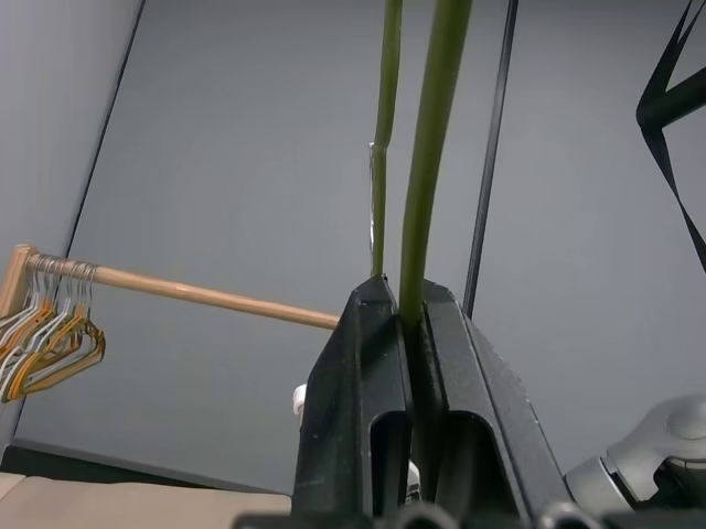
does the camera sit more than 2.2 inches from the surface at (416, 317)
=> yes
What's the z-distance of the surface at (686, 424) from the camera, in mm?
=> around 305 millimeters
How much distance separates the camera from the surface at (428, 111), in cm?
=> around 6.4 centimeters
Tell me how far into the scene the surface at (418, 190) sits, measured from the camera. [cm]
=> around 7.3 centimeters
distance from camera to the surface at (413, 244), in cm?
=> around 7.7 centimeters
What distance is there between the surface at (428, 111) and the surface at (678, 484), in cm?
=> around 36.9 centimeters
